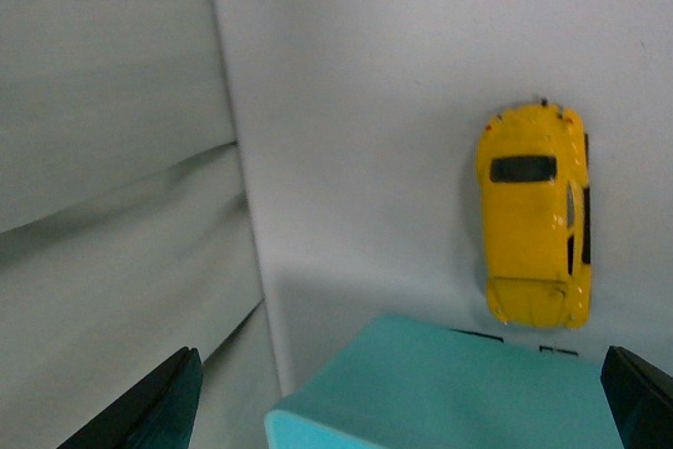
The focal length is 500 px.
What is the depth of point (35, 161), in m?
0.18
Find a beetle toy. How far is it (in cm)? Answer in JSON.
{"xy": [534, 216], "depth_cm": 20.3}
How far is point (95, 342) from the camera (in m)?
0.22
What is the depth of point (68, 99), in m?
0.19
